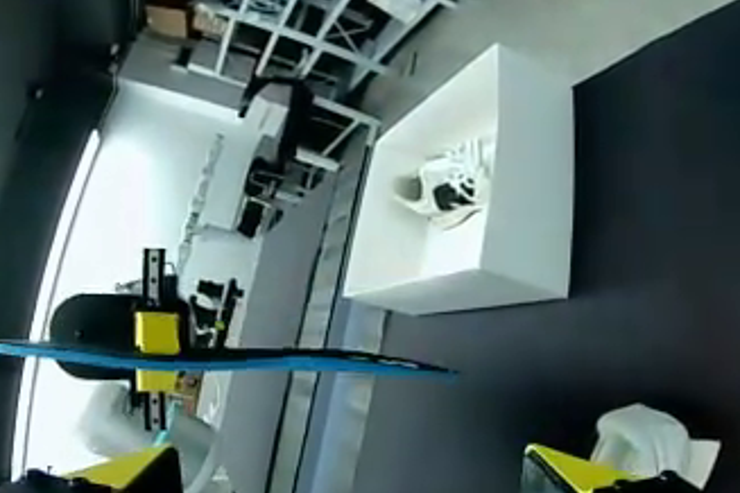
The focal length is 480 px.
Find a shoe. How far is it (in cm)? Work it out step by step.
Location: (446, 193)
Endpoints: (438, 157), (470, 215)
Size in the image = sqrt((470 - 438)**2 + (215 - 157)**2) = 66 px
Physical size ~ 10.7 cm
Distance = focal length * physical size / size in the image = 480 * 10.7 / 66 = 77.8 cm
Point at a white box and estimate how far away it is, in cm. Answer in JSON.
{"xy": [508, 256], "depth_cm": 48.7}
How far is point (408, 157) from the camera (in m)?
0.84
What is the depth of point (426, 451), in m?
0.71
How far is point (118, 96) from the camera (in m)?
4.49
